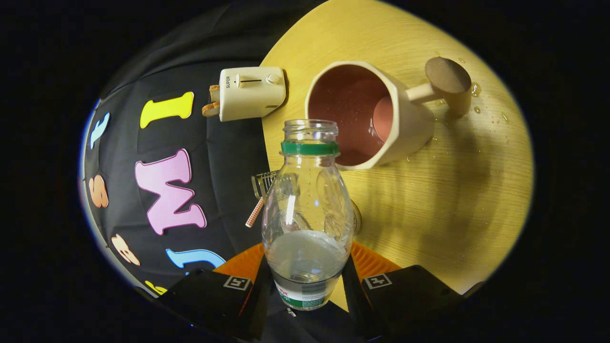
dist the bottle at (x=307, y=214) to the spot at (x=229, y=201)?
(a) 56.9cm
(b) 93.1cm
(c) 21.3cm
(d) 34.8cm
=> a
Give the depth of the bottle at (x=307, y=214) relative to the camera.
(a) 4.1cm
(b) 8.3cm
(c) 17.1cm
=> b
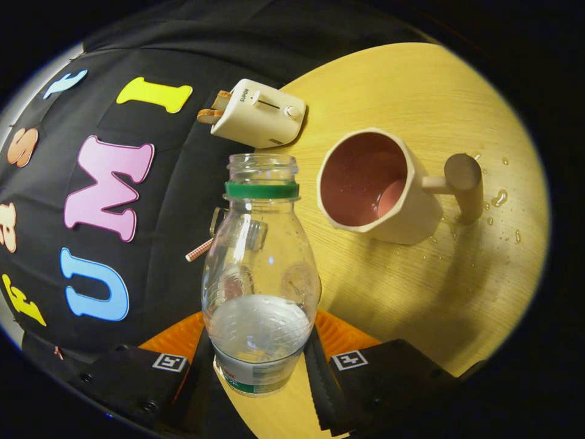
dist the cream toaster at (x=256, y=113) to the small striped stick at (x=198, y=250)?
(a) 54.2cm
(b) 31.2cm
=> b
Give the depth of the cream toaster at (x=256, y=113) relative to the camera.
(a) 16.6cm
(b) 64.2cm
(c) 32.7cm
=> c
